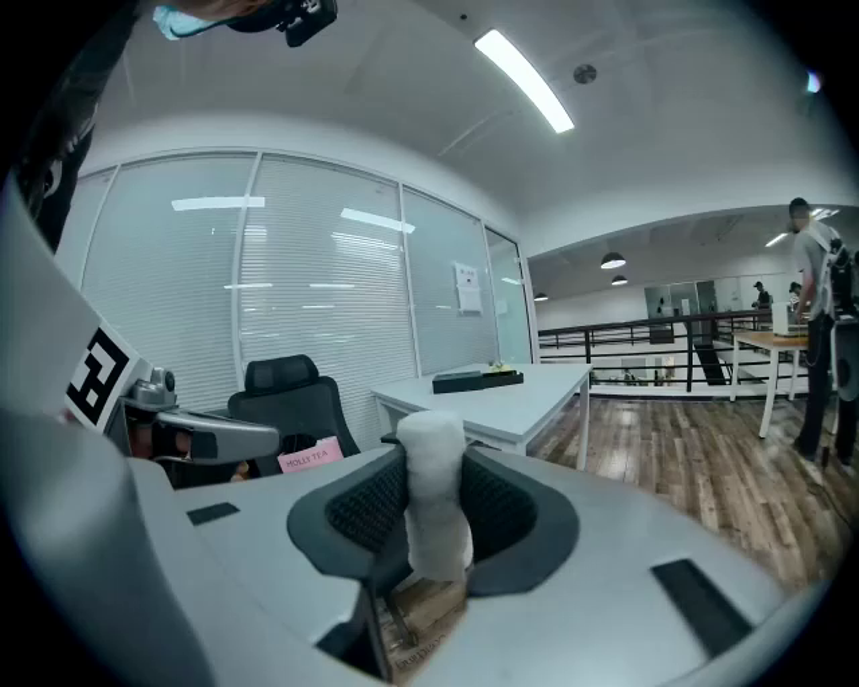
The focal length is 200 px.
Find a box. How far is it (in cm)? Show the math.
Location: (477, 379)
Edge pixels: (432, 385), (523, 375)
Size in pixels = √((523 - 432)² + (385 - 375)²) = 92 px
Real size ≈ 45.6 cm
Distance = focal length · real size / size in pixels = 200 · 45.6 / 92 = 99.1 cm
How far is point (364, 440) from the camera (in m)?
1.230
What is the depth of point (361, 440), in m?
1.221
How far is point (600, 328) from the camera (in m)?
2.581
